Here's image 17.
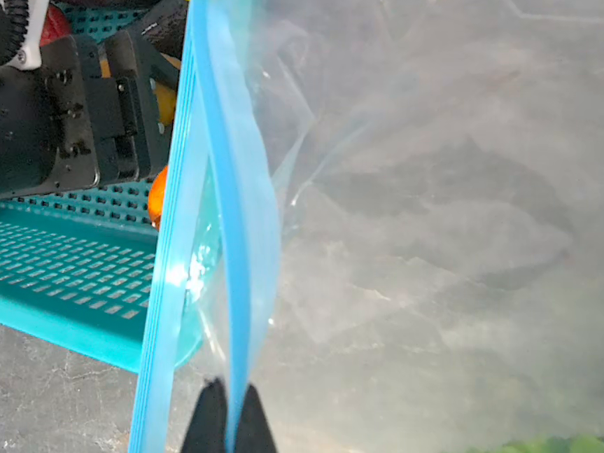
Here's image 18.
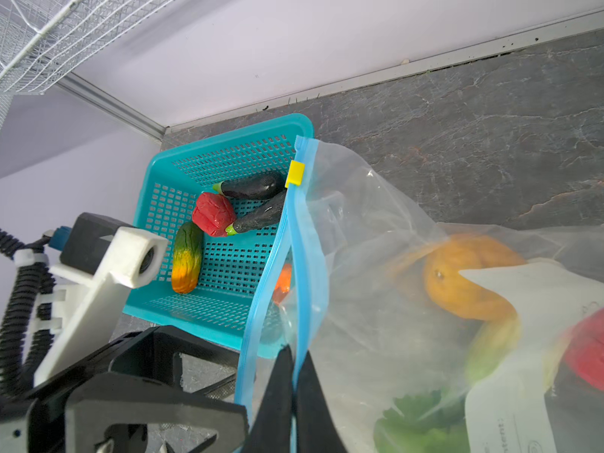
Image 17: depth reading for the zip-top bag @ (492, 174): 0.26 m.
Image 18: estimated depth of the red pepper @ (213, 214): 0.43 m.
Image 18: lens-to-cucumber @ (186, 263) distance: 0.45 m.
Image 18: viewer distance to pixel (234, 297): 0.42 m.
